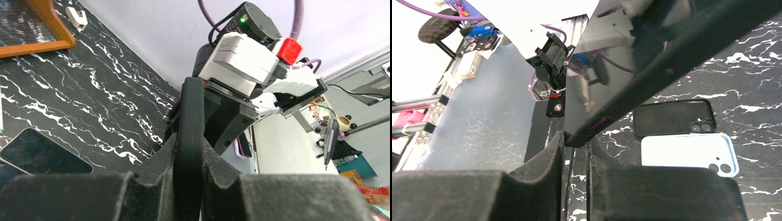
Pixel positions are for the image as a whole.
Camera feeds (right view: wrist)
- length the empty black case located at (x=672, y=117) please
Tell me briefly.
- Roughly 15.3 cm at its longest.
